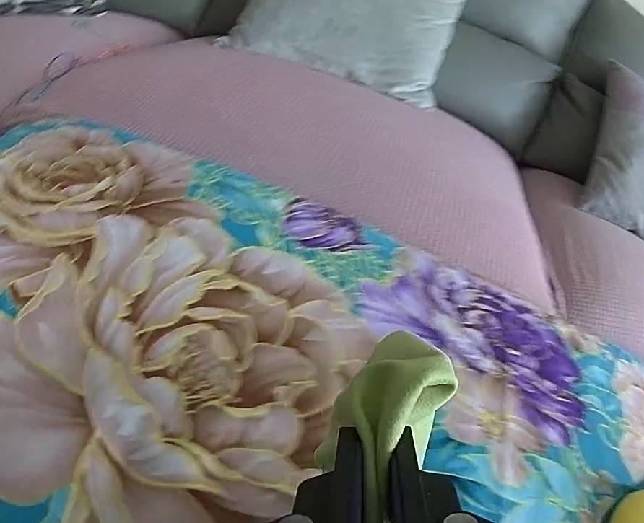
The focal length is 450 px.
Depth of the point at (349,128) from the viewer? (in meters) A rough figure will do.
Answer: 0.55 meters
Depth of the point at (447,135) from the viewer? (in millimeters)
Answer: 675 millimeters
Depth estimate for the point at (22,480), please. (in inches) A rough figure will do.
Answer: 6 inches
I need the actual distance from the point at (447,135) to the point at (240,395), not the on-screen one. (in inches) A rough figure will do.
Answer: 23 inches
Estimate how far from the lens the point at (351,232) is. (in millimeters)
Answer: 378 millimeters
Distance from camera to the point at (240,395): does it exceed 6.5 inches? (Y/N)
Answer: Y
